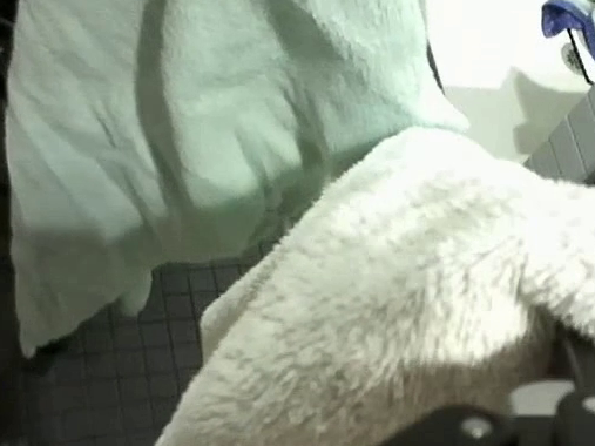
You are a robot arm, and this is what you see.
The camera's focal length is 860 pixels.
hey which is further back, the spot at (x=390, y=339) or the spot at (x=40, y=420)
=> spot at (x=40, y=420)
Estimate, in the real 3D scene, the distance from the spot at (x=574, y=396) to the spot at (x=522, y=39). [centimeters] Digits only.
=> 227.2
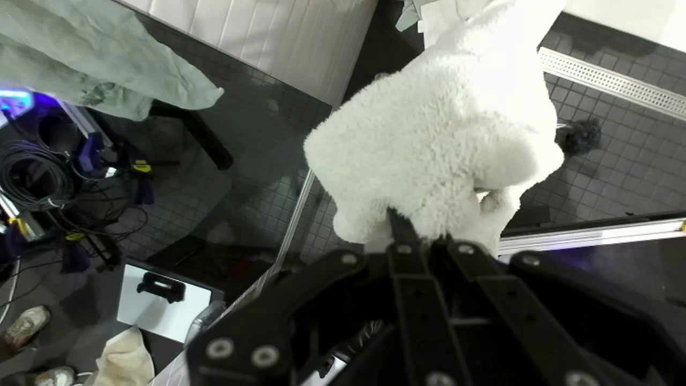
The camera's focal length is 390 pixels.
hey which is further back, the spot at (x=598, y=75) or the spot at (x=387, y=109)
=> spot at (x=598, y=75)
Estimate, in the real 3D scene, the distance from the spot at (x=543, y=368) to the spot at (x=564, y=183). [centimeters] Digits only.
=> 153.0
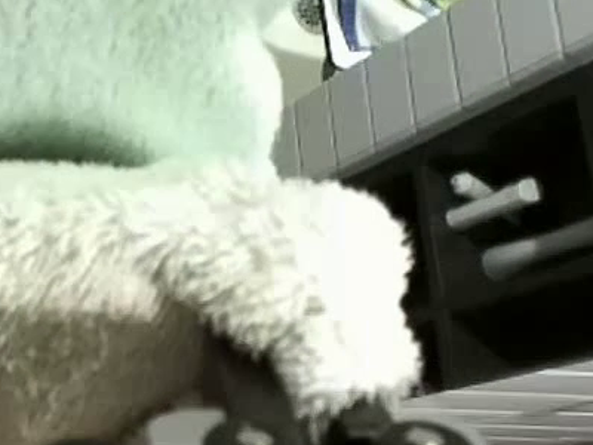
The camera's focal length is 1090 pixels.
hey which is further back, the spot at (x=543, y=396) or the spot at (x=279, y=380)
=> spot at (x=543, y=396)
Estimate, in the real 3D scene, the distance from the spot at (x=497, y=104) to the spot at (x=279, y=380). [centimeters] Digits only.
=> 129.6
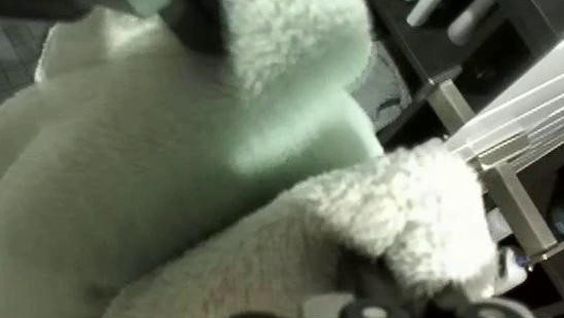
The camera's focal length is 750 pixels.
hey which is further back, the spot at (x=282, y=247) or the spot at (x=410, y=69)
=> spot at (x=410, y=69)
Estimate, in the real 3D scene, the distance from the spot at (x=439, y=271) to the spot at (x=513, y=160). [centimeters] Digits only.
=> 46.2
